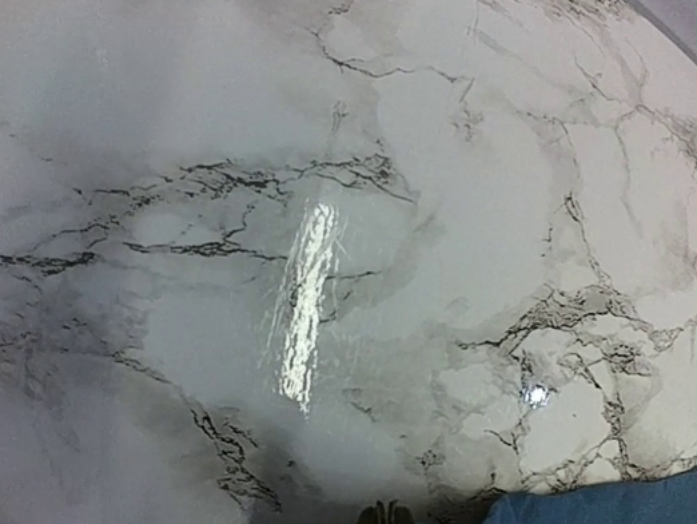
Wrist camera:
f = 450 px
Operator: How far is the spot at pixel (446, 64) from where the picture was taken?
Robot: 15.7 cm.
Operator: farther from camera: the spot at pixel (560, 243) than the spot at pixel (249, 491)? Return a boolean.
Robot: True
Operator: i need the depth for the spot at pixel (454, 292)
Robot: Maybe 15.2 cm.
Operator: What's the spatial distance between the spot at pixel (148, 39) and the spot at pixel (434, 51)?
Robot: Straight line: 10.1 cm.
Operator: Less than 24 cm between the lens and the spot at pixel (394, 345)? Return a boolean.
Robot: True
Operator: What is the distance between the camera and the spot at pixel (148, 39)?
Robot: Roughly 12.2 cm.
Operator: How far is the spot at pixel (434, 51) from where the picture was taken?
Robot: Depth: 15.5 cm.
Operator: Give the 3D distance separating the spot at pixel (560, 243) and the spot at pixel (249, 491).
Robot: Estimated: 14.9 cm.
